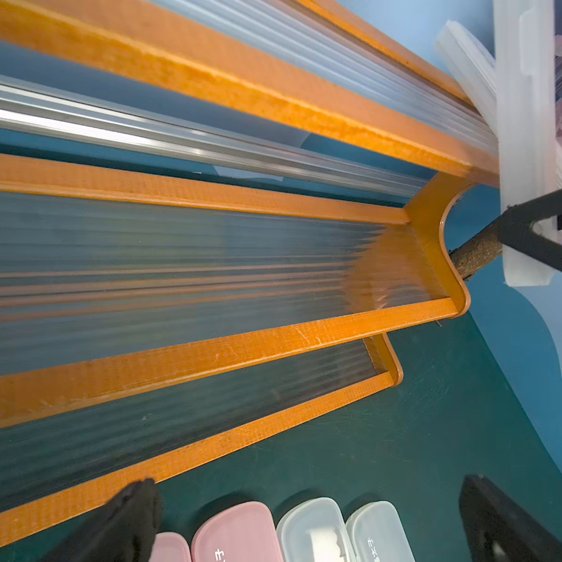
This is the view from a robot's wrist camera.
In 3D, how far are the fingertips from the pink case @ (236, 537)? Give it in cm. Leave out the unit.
24.2
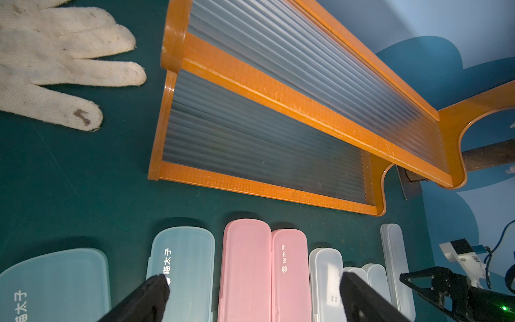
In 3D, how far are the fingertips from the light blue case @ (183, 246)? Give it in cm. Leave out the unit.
14.9
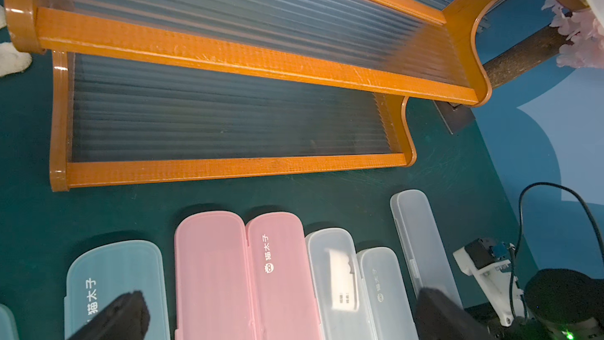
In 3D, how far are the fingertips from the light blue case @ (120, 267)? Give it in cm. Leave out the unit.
21.4
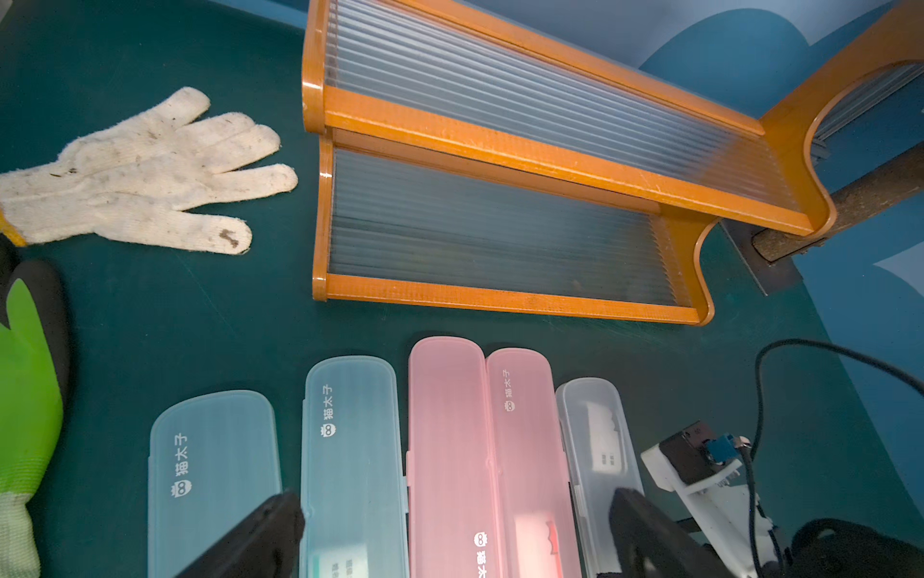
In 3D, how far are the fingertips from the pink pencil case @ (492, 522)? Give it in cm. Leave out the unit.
21.0
